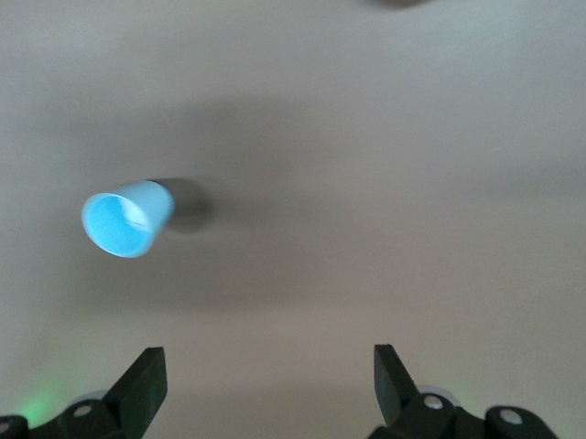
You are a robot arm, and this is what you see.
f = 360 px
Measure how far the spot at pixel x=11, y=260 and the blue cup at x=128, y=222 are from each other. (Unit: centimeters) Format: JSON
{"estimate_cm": 26.2}

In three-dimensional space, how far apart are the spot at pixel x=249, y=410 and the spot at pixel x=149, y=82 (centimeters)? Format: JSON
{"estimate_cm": 54.6}

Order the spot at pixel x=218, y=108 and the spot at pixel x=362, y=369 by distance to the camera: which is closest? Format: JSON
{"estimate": "spot at pixel x=218, y=108"}

